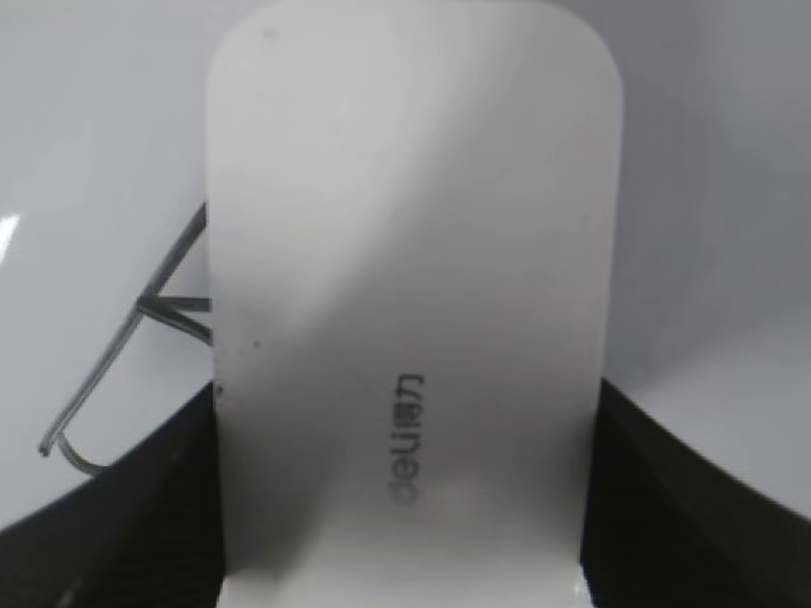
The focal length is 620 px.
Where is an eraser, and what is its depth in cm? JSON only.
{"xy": [412, 290], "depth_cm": 9.6}
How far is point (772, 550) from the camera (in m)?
0.06
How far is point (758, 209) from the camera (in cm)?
12.7
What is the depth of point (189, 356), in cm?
13.9
